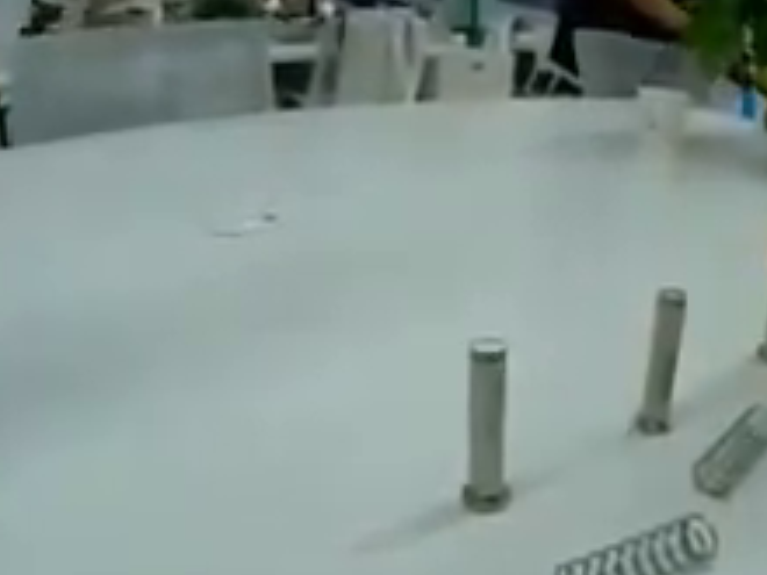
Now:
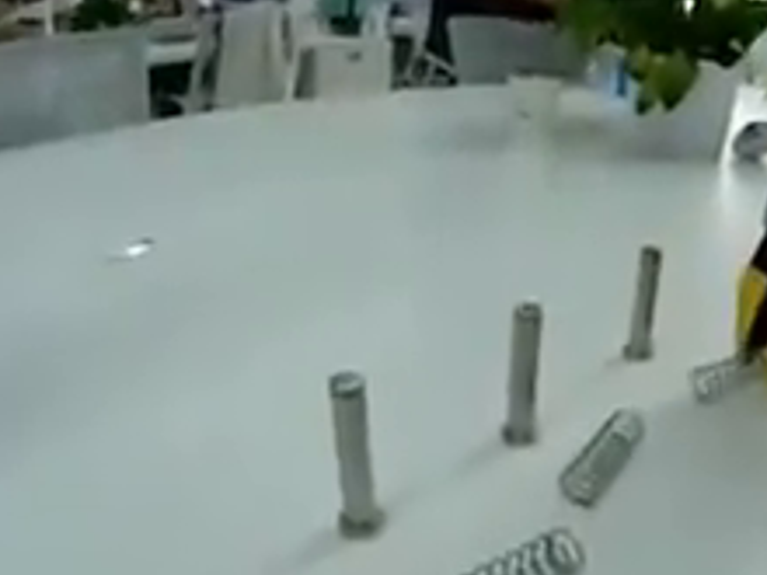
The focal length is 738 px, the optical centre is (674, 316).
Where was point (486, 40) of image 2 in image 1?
[612, 54]
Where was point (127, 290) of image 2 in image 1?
[246, 263]
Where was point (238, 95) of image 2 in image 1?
[359, 94]
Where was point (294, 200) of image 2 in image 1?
[420, 191]
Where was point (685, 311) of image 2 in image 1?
out of view
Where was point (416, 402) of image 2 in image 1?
[545, 387]
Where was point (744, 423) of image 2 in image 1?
out of view
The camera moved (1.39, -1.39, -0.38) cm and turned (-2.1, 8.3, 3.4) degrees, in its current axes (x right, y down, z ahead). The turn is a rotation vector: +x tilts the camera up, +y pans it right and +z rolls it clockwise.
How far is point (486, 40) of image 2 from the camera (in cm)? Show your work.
Match in image 1: (612, 54)
Lens distortion: too large to triangulate
Depth by eye ≈ 143.6 cm
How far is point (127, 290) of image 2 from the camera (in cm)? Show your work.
Match in image 1: (246, 263)
Lens distortion: too large to triangulate
Depth by eye ≈ 37.0 cm
